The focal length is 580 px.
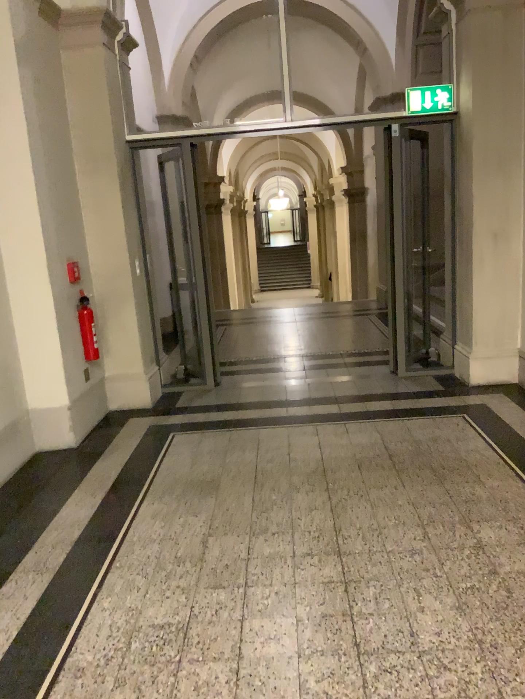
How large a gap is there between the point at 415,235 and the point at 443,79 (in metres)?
1.22

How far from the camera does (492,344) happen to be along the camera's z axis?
4.61 metres

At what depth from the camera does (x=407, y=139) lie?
4.72m

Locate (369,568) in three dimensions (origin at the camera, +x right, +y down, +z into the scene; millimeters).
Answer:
(442, 928, 2395)

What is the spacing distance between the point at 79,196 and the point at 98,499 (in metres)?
2.35

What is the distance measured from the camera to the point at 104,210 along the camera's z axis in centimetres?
453

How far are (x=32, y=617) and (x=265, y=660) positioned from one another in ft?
3.10

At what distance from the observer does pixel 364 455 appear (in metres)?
3.52

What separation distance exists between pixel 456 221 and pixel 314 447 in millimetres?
2261

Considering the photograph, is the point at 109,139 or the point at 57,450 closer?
the point at 57,450

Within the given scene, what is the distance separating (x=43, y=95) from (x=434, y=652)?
3.97 meters

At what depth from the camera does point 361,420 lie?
4.12 meters

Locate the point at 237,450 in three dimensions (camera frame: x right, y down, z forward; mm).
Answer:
(-150, 700, 3756)

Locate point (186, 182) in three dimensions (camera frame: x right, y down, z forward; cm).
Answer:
(-63, -133, 490)

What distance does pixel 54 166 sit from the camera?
407 centimetres

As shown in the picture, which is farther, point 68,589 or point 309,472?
point 309,472

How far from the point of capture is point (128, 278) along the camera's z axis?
4.67m

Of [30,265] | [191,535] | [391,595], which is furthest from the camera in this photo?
[30,265]

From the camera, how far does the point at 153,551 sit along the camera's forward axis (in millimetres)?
2643

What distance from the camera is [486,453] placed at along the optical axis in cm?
342

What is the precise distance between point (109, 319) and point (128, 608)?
2849 mm

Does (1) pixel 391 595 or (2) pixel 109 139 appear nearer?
(1) pixel 391 595

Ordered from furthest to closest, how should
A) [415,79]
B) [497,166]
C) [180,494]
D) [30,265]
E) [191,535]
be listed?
[415,79]
[497,166]
[30,265]
[180,494]
[191,535]
